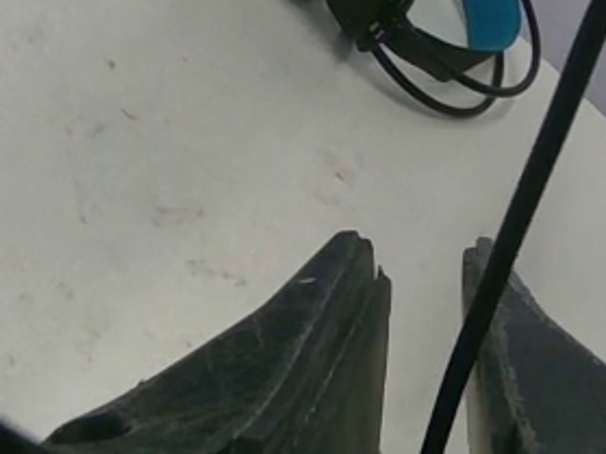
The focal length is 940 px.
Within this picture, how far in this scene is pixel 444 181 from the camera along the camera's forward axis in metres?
0.557

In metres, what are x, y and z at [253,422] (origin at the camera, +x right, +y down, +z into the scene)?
(-0.004, 0.015, 0.078)

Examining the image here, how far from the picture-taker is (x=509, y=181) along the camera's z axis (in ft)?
1.946

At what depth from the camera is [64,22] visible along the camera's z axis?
0.468 metres

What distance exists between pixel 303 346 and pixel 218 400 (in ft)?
0.050

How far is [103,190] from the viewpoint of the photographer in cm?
43.1

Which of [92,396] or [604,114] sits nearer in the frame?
[92,396]

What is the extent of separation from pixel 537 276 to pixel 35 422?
0.309 metres

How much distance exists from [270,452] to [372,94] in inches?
19.83

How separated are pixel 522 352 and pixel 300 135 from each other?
425 millimetres

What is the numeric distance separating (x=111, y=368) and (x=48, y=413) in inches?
1.21

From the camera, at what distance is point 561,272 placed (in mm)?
573

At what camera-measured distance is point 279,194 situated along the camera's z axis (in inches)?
19.06

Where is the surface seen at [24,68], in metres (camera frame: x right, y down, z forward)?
(-0.123, -0.072, 0.441)

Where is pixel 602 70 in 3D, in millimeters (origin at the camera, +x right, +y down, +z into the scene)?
(249, -130, 750)

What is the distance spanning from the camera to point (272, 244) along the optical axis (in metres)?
0.465

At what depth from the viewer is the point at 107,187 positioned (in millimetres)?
431

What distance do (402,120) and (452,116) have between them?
0.131 feet

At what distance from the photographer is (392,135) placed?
1.821ft
